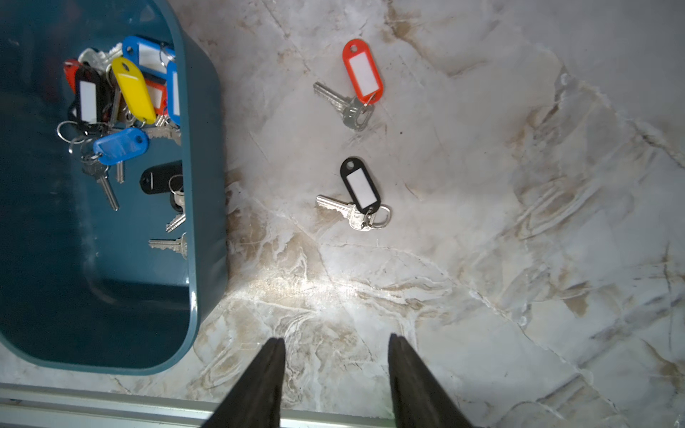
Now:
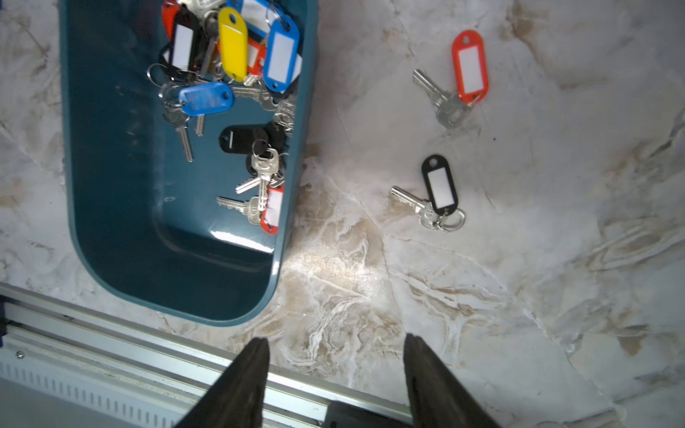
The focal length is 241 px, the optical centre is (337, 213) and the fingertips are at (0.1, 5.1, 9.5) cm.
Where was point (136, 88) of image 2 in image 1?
[49, 149]
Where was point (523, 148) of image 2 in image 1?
[428, 136]
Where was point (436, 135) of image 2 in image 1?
[347, 139]
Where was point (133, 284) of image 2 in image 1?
[66, 349]
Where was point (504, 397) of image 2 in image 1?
[473, 386]
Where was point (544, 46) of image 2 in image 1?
[425, 41]
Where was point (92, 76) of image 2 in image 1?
out of view
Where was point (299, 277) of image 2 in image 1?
[246, 305]
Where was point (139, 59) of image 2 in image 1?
[48, 120]
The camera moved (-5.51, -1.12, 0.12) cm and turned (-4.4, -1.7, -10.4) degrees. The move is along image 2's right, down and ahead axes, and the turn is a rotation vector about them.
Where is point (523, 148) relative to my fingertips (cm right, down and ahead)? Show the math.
Same point in image 1: (428, 136)
Lens distortion: small
Corrected for the turn = (428, 136) rotated by (4.4, 1.7, 10.4) degrees = (453, 133)
Shift in x = 453 - 523 = -70 px
Pixels from centre = 453 - 337 = 116 px
Depth = (focal length * move right - pixels from centre * move ahead) / shift = (241 * (-5.51) - 116 * 0.12) / (-70) = (-1327.91 - 13.92) / (-70) = -1341.83 / (-70) = 19.2 cm
Right of the camera ~ 14.8 cm
Down from the camera ~ -4.8 cm
From the fingertips = (right, down, depth) - fingertips = (14.8, -4.8, 19.2) - (0.1, 5.1, 9.5) = (14.7, -9.9, 9.7) cm
Is that point where the fingertips would close? no
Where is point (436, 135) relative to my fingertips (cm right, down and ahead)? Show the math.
Same point in image 1: (347, 139)
Lens distortion: small
Corrected for the turn = (347, 139) rotated by (4.4, 1.7, 10.4) degrees = (370, 122)
Shift in x = 370 - 436 = -66 px
Pixels from centre = 370 - 337 = 33 px
Depth = (focal length * move right - pixels from centre * move ahead) / shift = (241 * (-5.51) - 33 * 0.12) / (-66) = (-1327.91 - 3.96) / (-66) = -1331.87 / (-66) = 20.2 cm
Right of the camera ~ 8.3 cm
Down from the camera ~ -6.1 cm
From the fingertips = (right, down, depth) - fingertips = (8.3, -6.1, 20.2) - (0.1, 5.1, 9.5) = (8.2, -11.2, 10.7) cm
Is that point where the fingertips would close? no
